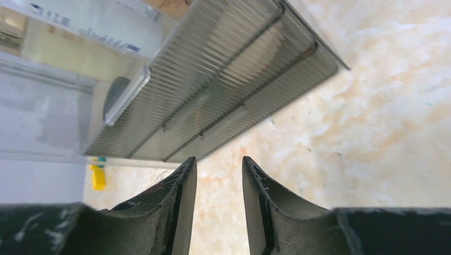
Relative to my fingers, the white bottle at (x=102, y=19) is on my left.
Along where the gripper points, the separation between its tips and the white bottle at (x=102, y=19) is 13cm.
